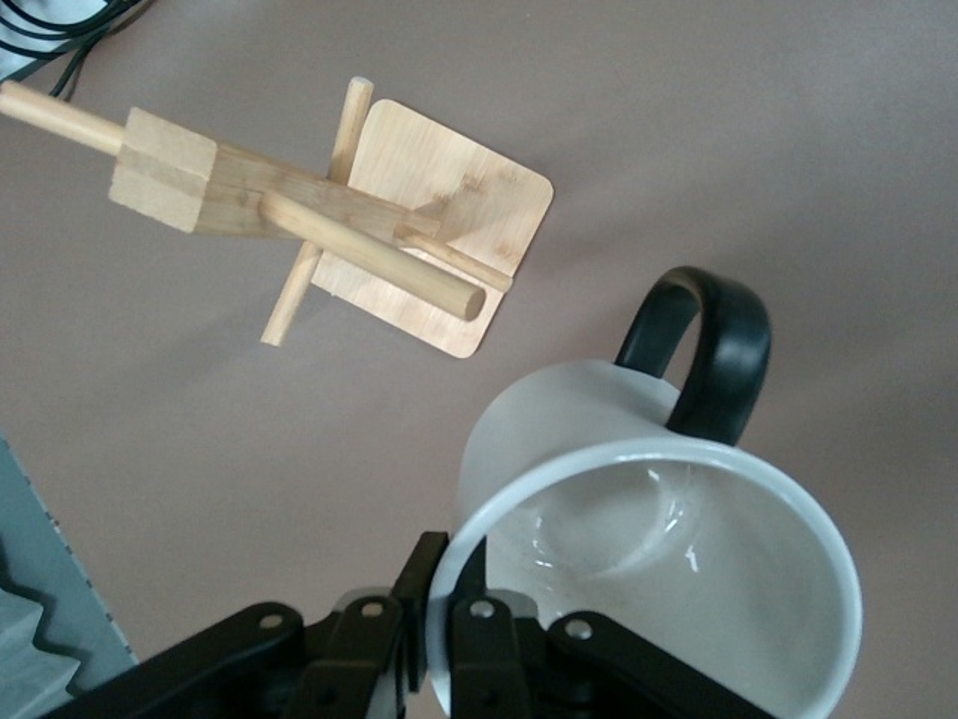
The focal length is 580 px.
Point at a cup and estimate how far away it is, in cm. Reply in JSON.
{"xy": [614, 501], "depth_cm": 19.9}
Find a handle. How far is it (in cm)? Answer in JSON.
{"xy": [723, 382], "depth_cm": 11.3}
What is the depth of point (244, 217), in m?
0.172
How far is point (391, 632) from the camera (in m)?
0.108
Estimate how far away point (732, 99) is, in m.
0.437
